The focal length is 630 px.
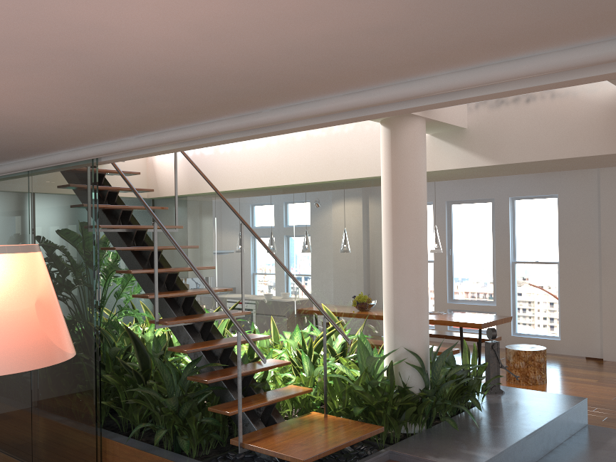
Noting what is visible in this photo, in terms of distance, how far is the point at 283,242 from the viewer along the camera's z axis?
6.50 meters

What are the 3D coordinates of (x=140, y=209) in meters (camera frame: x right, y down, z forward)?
(-1.38, -0.18, 5.20)

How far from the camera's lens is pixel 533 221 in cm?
956

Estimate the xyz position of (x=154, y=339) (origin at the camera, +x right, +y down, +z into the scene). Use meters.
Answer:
(-1.25, 0.88, 5.13)

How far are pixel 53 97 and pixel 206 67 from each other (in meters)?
0.84

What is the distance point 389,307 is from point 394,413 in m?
0.74

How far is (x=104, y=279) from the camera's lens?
19.4 feet

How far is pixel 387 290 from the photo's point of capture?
452 cm

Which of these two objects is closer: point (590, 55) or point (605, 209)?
point (590, 55)

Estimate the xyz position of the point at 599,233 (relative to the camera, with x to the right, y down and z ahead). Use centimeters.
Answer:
(408, 3, 884)

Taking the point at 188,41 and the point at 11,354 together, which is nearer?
the point at 11,354

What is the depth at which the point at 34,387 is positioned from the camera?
4.82 meters

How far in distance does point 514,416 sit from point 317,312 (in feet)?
7.10

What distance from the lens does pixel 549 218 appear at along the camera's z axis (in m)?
9.41

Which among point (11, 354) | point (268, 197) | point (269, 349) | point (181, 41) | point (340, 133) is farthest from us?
point (268, 197)

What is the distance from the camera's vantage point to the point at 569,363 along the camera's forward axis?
27.9ft

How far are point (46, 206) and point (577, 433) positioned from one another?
4442mm

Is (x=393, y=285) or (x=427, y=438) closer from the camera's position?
(x=427, y=438)

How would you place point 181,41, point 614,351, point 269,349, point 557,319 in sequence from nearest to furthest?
point 181,41, point 269,349, point 614,351, point 557,319

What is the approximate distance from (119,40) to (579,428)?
15.3ft

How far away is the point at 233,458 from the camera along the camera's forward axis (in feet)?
13.0

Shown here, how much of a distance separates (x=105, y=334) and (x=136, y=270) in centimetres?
113

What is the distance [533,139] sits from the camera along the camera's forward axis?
466cm
